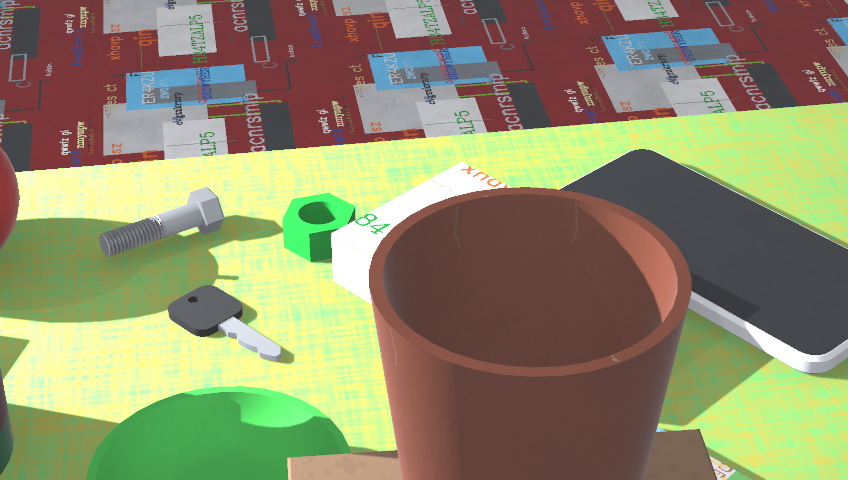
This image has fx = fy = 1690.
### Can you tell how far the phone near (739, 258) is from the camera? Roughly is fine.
The depth is 65 cm.

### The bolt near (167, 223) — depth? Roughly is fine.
Estimated at 66 cm.

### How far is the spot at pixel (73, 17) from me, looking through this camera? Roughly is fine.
Somewhere near 281 cm.

